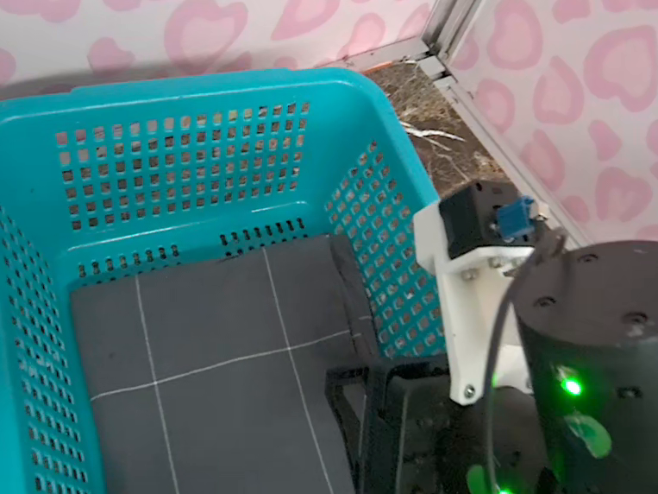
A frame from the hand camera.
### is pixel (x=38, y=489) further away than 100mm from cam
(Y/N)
Y.

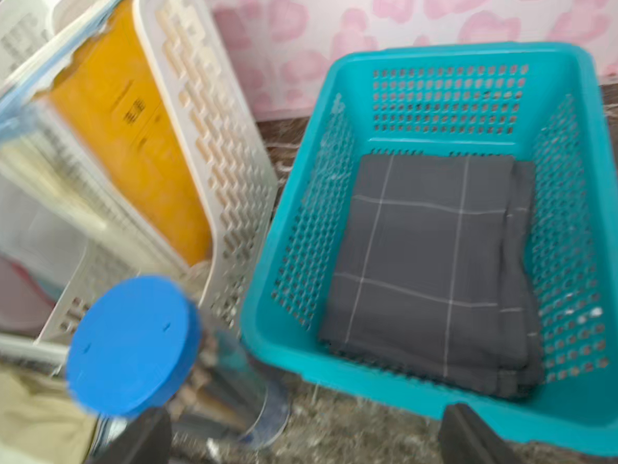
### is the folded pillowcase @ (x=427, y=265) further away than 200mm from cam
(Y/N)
Y.

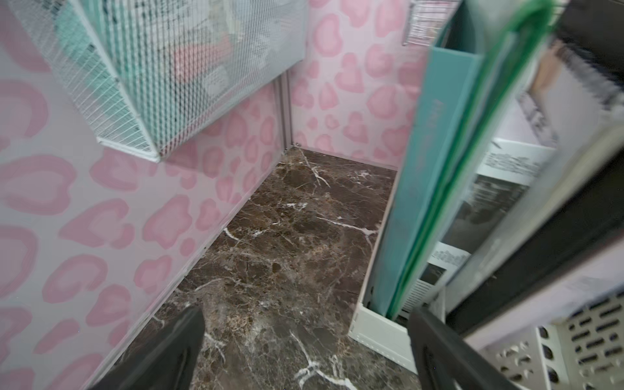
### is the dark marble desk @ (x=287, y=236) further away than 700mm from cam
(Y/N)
N.

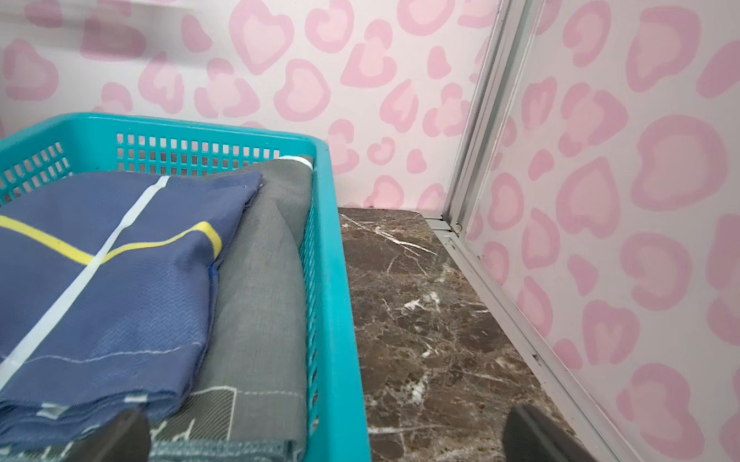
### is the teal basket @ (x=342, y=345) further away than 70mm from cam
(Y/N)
Y.

